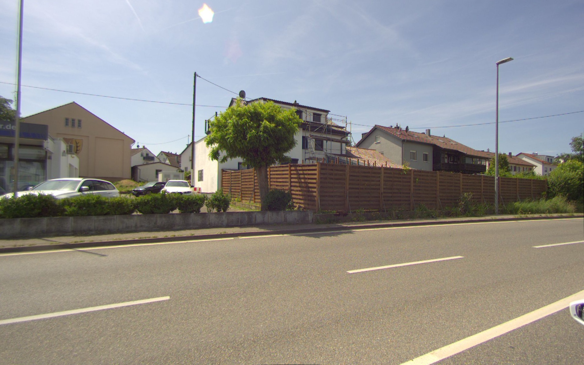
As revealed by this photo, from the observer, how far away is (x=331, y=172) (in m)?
11.6

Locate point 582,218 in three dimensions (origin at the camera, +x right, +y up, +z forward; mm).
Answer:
(14056, -1600, 14634)

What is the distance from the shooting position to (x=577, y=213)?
17.0 m

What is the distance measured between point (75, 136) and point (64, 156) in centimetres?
3133

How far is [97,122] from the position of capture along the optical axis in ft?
153

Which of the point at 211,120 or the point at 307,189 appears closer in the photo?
the point at 211,120

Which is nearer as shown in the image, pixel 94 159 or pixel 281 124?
pixel 281 124

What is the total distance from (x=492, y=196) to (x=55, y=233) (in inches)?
756

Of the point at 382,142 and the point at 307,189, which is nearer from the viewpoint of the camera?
the point at 307,189

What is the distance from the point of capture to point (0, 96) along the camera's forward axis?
3448 centimetres

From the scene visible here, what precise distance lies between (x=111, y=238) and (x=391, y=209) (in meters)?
10.2

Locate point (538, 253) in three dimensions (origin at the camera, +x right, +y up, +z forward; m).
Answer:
(5.53, -1.50, 6.77)

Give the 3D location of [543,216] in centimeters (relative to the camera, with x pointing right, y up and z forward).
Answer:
(1268, -155, 1522)

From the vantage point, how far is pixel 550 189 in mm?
19917

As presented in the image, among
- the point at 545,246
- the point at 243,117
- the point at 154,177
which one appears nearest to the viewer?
the point at 545,246

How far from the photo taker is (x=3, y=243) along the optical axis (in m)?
6.32

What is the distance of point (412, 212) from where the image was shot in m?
13.4

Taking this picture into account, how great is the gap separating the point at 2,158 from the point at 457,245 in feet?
73.4

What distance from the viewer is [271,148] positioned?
1036cm

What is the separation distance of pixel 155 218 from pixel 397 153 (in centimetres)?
3635

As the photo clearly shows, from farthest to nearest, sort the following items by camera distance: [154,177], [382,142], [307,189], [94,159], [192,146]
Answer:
1. [154,177]
2. [94,159]
3. [382,142]
4. [192,146]
5. [307,189]

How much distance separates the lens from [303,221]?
1076cm

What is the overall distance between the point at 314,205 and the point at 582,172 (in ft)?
66.9
